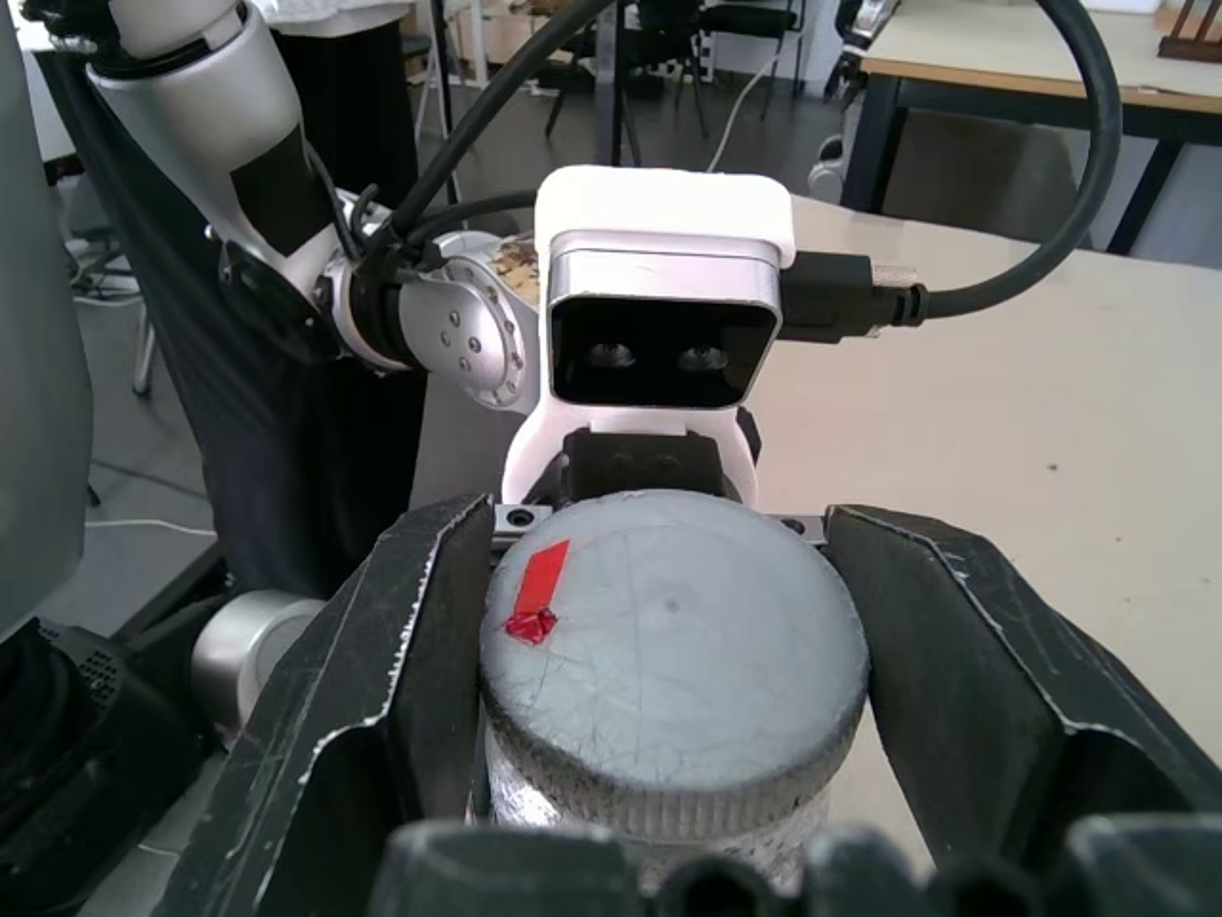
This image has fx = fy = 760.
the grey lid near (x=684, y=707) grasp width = 0.042 m
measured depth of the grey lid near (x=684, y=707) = 0.077 m
